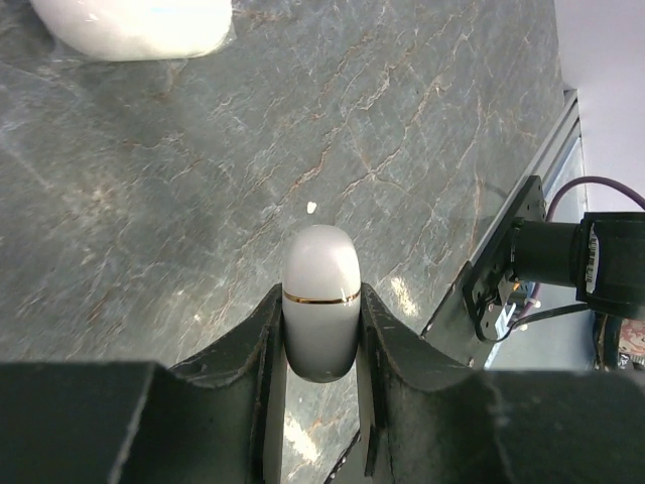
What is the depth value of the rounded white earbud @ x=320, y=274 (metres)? 0.106 metres
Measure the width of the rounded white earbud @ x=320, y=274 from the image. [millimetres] 21 millimetres
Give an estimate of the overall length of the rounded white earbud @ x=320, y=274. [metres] 0.045 metres
